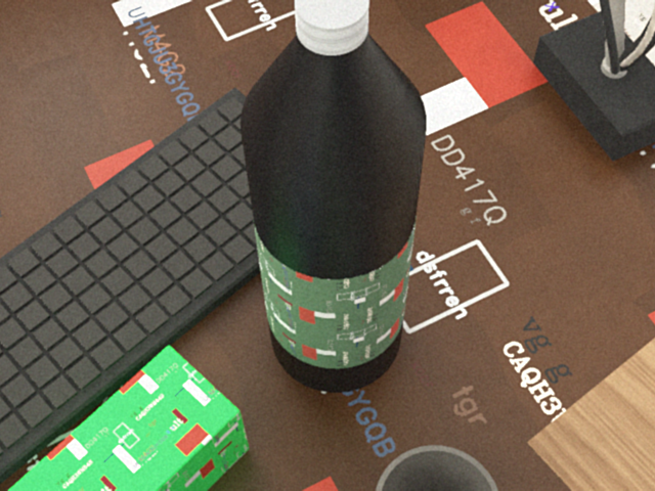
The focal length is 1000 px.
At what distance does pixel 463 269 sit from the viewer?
27.37 inches

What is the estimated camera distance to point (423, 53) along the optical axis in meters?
0.794

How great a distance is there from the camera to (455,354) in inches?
26.11

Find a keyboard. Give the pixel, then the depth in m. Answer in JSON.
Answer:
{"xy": [64, 314], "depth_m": 0.662}

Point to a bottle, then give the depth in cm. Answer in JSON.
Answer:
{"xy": [334, 195], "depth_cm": 44.9}

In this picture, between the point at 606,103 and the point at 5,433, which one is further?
the point at 606,103

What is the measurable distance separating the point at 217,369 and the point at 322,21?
320 millimetres

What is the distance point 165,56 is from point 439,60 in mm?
218

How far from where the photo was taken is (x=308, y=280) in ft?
1.711

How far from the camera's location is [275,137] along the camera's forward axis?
44.5cm

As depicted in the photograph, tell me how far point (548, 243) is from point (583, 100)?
115 millimetres

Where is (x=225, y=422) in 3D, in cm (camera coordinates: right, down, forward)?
(-5.8, 10.1, 57.0)

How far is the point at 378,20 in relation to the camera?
2.664 ft

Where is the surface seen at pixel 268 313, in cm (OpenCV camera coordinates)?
(-3.6, 4.2, 61.2)

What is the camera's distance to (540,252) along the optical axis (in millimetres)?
701

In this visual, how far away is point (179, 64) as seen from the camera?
31.17 inches

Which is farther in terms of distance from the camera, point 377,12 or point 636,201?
point 377,12

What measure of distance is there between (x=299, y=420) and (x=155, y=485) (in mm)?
120

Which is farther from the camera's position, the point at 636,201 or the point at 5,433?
the point at 636,201
